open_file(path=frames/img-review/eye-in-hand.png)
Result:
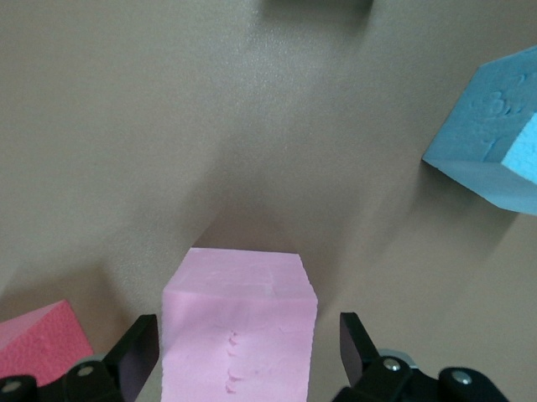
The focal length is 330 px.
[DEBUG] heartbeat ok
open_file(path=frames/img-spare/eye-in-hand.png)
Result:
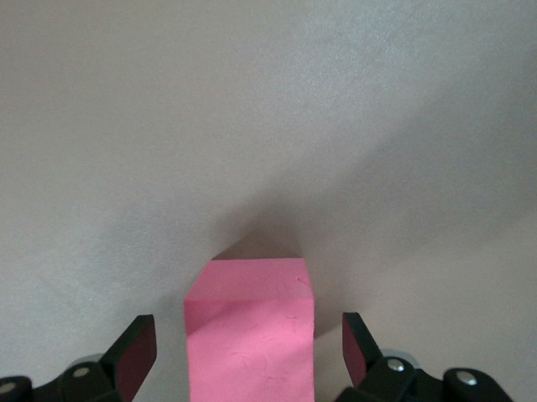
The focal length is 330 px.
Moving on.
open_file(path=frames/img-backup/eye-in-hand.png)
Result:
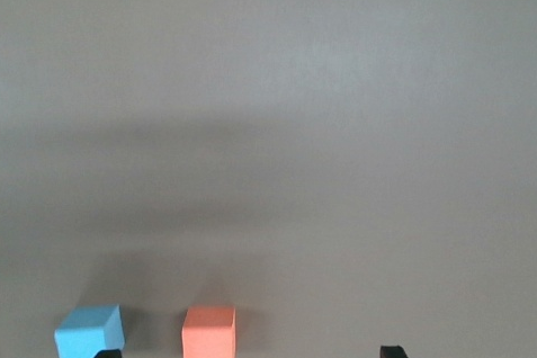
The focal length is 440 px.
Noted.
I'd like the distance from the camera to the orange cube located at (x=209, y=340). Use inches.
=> 21
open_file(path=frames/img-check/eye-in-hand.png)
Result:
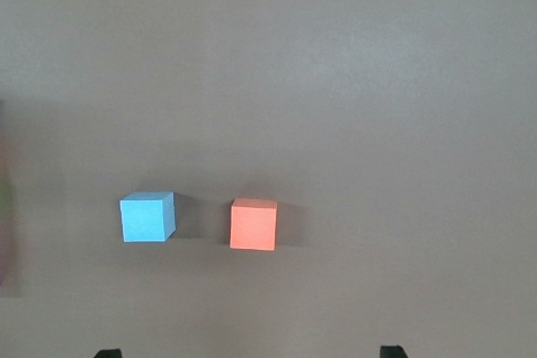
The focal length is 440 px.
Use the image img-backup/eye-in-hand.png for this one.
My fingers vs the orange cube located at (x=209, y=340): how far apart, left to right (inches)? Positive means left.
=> 3
